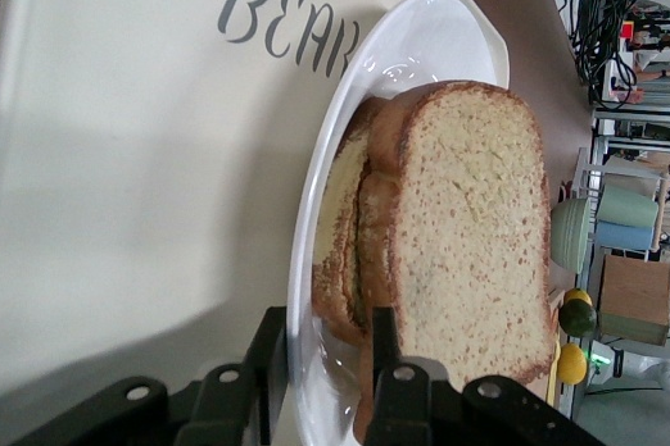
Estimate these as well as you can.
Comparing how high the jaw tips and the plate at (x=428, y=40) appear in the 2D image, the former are lower.
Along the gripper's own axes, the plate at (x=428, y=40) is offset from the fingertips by 0.04m to the right, 0.11m up and 0.08m forward.
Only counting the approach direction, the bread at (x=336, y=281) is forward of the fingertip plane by 0.01m.
